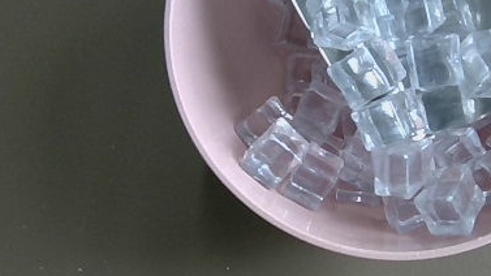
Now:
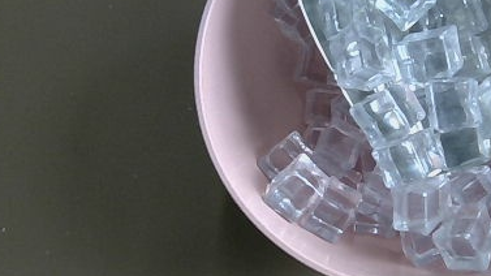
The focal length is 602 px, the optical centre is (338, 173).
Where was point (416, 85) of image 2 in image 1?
[396, 42]
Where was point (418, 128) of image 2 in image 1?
[399, 88]
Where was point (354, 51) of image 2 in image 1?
[332, 8]
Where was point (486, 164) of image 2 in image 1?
[470, 126]
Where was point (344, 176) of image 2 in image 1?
[325, 142]
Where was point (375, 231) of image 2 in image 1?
[359, 199]
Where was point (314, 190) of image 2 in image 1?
[293, 156]
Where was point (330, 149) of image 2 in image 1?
[310, 113]
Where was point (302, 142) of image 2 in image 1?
[281, 108]
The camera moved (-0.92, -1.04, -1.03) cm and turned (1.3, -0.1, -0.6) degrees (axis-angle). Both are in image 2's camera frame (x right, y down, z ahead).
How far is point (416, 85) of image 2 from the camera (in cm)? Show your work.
Match in image 1: (396, 42)
Lens distortion: small
Without the rotation = (396, 42) rotated by (-1.3, 0.1, 0.6) degrees = (398, 57)
Shift in y = 57 - 85 = -28 px
Pixels from centre = 57 - 173 = -116 px
Depth = (focal length · move down - pixels from centre · move ahead) / shift = (602 · (-1.04) - (-116) · (-1.03)) / (-28) = (-626.08 - 119.48) / (-28) = -745.56 / (-28) = 26.6 cm
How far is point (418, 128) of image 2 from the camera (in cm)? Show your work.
Match in image 1: (399, 88)
Lens distortion: small
Without the rotation = (399, 88) rotated by (-1.3, 0.1, 0.6) degrees = (401, 103)
Shift in y = 103 - 128 = -25 px
Pixels from centre = 103 - 173 = -70 px
Depth = (focal length · move down - pixels from centre · move ahead) / shift = (602 · (-1.04) - (-70) · (-1.03)) / (-25) = (-626.08 - 72.1) / (-25) = -698.18 / (-25) = 27.9 cm
